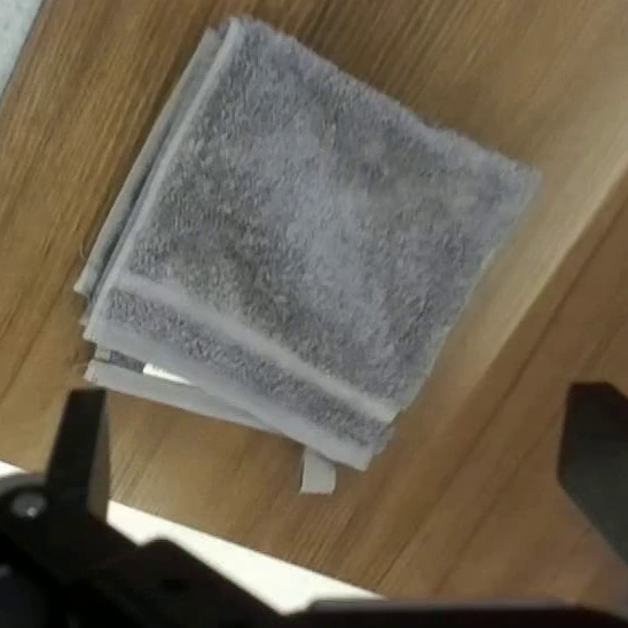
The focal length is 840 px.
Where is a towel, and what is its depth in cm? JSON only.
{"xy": [313, 217], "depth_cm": 38.4}
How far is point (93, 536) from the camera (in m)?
0.104
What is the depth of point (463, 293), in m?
0.407
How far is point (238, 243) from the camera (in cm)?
38.7
